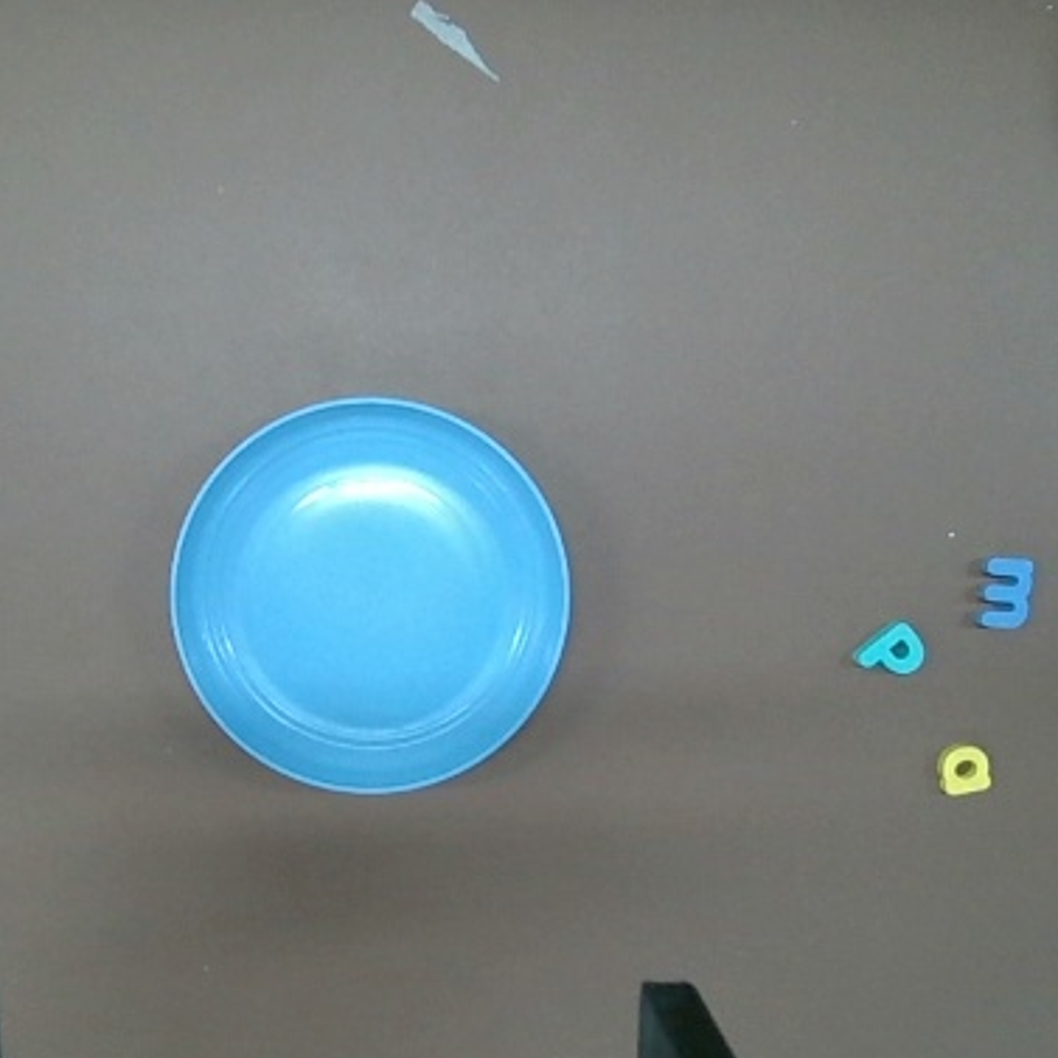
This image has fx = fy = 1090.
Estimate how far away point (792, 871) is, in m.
0.580
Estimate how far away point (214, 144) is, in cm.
53.8
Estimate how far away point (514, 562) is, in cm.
55.0
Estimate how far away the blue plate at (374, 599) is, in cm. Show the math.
Real size ~ 19.9 cm
Opposite edges: (169, 596), (571, 596)
Size in pixels = 571 - 169 = 402 px
Depth = focal length * real size / size in pixels = 1090 * 19.9 / 402 = 54.0 cm
